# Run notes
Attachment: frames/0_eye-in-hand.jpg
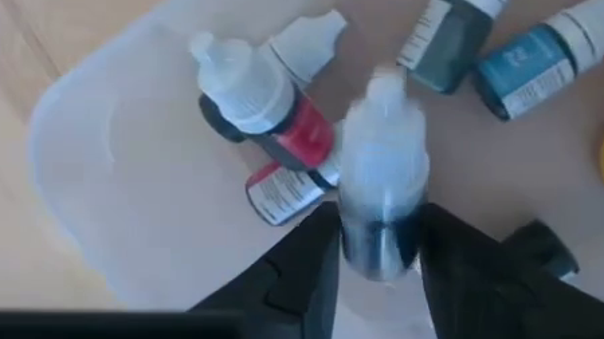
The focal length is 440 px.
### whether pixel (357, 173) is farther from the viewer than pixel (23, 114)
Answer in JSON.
{"estimate": false}

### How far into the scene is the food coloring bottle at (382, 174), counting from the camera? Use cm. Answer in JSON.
{"estimate_cm": 8.6}

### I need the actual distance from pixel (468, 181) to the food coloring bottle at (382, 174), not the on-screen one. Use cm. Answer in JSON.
{"estimate_cm": 6.4}

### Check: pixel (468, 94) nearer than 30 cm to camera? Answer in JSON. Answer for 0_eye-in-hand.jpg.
{"estimate": true}

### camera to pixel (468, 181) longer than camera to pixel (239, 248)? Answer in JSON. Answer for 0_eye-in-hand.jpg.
{"estimate": false}

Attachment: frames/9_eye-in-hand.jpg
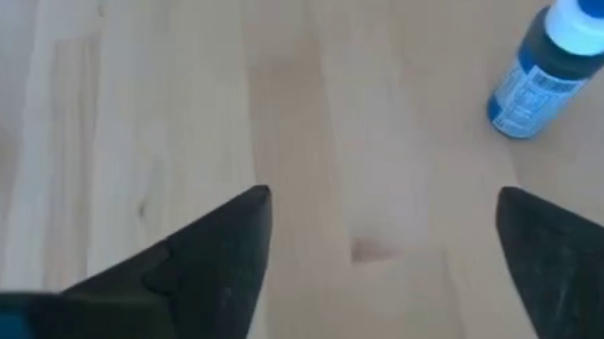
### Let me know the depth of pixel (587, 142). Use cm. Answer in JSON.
{"estimate_cm": 22.5}

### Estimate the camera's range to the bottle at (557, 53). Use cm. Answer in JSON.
{"estimate_cm": 16.3}

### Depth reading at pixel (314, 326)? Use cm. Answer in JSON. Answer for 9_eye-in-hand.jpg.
{"estimate_cm": 21.5}

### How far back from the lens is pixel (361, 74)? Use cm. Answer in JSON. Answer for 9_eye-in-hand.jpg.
{"estimate_cm": 25.7}

